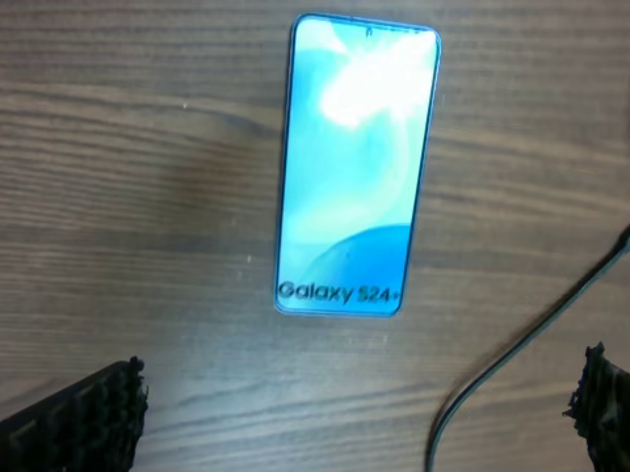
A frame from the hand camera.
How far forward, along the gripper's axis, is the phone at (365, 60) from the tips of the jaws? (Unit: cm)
16.0
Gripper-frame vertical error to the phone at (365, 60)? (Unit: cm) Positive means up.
5.8
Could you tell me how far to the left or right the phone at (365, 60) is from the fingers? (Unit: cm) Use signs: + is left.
-0.9
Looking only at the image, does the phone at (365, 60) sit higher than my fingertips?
yes
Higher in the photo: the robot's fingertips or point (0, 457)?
the robot's fingertips
